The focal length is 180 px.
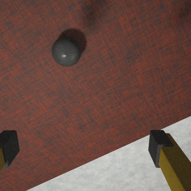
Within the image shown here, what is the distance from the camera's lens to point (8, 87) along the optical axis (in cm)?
28.2

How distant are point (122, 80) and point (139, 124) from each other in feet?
0.322

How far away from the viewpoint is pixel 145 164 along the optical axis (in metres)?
1.333

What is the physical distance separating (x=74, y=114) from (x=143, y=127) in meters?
0.133

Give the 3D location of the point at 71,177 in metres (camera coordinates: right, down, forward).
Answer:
(-0.183, 0.624, 1.346)

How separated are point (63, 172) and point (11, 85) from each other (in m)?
0.218

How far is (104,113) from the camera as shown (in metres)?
0.317

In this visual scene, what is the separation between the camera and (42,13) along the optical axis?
236 millimetres

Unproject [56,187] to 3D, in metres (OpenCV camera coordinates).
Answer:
(-0.303, 0.717, 1.387)

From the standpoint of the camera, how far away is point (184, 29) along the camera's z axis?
0.257m

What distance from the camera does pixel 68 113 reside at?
0.312 m

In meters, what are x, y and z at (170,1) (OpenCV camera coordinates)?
(0.102, -0.126, 0.239)

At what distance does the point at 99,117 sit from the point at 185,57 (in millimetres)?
173

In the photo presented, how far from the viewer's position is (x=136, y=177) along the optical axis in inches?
54.89

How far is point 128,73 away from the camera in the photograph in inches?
11.18

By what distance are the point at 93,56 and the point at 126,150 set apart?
1100mm

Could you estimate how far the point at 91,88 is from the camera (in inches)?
11.50
